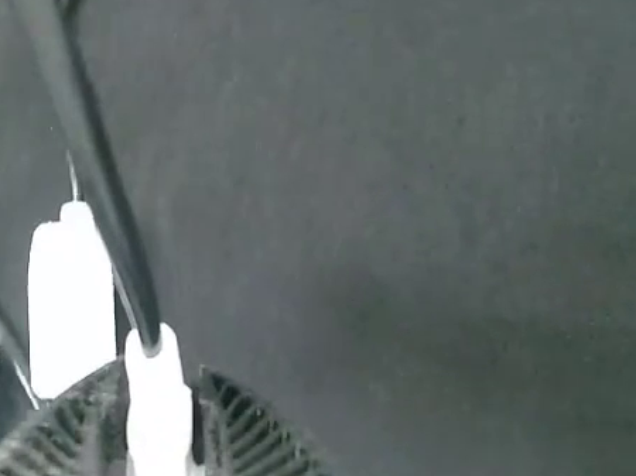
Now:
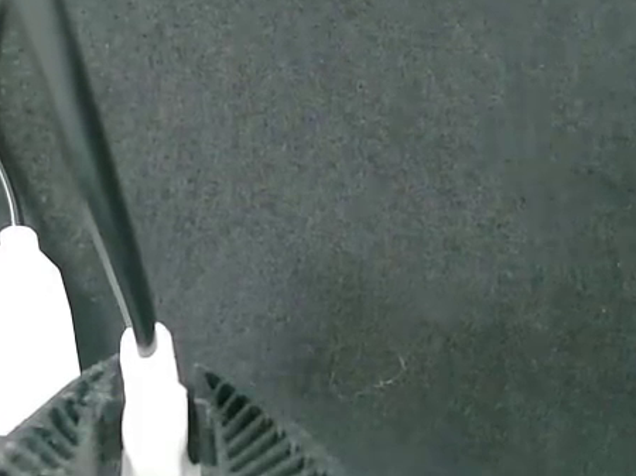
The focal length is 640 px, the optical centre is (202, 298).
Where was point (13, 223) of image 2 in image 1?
[74, 198]
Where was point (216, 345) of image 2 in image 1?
[238, 333]
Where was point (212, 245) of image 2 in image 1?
[248, 242]
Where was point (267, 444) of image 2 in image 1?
on the gripper
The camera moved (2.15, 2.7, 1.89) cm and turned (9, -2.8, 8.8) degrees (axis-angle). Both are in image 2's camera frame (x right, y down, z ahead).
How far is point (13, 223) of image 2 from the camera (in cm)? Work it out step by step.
In image 1: (74, 198)
Lens distortion: small
Without the rotation = (74, 198) rotated by (-9, 2.8, -8.8) degrees = (101, 317)
Parallax in y = 317 - 223 = 94 px
Pixels from centre = 317 - 298 = 19 px
Depth = (focal length * move down - pixels from centre * move ahead) / parallax = (640 * 2.7 - 19 * 1.89) / 94 = (1728 - 35.91) / 94 = 1692.09 / 94 = 18.0 cm
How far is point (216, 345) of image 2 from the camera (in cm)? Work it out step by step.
In image 1: (238, 333)
Lens distortion: small
Without the rotation = (238, 333) rotated by (-9, 2.8, -8.8) degrees = (283, 427)
Parallax in y = 427 - 345 = 82 px
Pixels from centre = 427 - 298 = 129 px
Depth = (focal length * move down - pixels from centre * move ahead) / parallax = (640 * 2.7 - 129 * 1.89) / 82 = (1728 - 243.81) / 82 = 1484.19 / 82 = 18.1 cm
